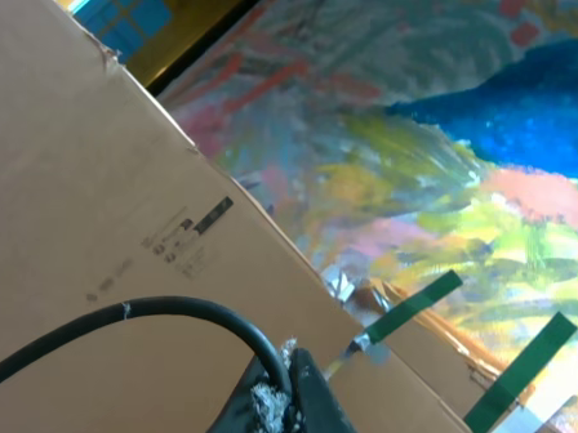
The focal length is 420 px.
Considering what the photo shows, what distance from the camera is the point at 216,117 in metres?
1.67

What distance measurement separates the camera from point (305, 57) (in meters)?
1.62

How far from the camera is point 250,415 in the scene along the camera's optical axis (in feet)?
0.21

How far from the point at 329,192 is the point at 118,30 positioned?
1.43m

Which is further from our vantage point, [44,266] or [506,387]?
[506,387]

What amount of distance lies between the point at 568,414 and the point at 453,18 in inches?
46.22

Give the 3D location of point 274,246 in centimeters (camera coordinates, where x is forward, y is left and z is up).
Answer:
(65.0, 2.3, -4.7)

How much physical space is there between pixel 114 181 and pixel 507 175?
3.040ft

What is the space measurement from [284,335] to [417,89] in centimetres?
88.7

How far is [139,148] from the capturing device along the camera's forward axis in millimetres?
451

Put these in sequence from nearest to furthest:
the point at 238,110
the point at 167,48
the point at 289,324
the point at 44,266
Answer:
the point at 44,266, the point at 289,324, the point at 238,110, the point at 167,48

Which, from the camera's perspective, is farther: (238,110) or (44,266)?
(238,110)

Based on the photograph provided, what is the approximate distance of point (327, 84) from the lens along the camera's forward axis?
1478 millimetres

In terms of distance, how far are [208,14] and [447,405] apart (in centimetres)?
195.6

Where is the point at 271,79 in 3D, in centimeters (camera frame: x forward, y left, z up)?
(163.9, 6.9, 53.7)

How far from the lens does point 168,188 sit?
49.4 cm

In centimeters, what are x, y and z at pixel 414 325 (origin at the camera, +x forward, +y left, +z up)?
(95.3, -28.6, -24.9)

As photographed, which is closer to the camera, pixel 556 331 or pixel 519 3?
pixel 556 331

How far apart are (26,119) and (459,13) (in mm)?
1385

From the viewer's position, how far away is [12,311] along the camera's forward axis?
46.5 cm

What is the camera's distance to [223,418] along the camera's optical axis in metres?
0.06

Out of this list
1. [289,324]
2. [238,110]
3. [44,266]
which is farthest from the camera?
[238,110]

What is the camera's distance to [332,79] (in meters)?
1.48
